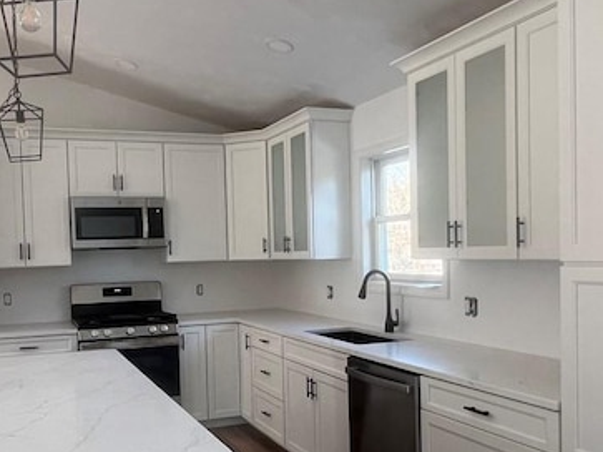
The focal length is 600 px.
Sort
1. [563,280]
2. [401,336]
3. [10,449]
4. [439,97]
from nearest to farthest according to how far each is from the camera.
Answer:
1. [10,449]
2. [563,280]
3. [439,97]
4. [401,336]

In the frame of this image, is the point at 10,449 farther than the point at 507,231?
No

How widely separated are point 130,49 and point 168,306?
2187mm

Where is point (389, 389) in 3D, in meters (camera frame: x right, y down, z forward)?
(0.41, 0.77, 2.78)

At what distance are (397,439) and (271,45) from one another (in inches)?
90.1

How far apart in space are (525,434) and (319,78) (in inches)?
99.1

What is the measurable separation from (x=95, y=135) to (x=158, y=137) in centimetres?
49

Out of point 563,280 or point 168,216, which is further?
point 168,216

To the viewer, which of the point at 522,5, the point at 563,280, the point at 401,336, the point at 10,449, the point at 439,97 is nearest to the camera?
the point at 10,449

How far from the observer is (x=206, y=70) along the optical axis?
13.5ft

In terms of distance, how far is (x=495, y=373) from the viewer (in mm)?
2495

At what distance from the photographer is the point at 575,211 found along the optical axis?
2.02 metres

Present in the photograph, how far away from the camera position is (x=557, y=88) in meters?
2.36

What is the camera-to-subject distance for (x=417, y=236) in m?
3.09

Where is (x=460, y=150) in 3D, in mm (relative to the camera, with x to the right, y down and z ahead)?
(713, -334, 2806)

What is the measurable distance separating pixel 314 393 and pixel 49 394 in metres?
1.90

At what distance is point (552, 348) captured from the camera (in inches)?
109

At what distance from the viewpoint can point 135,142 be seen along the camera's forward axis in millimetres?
4662

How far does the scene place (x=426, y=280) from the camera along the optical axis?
3619 mm

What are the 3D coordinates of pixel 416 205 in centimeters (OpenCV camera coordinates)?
(58, -10, 311)

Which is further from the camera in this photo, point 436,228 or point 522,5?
point 436,228

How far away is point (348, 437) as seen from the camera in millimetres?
3221

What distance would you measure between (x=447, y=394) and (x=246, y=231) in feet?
8.70
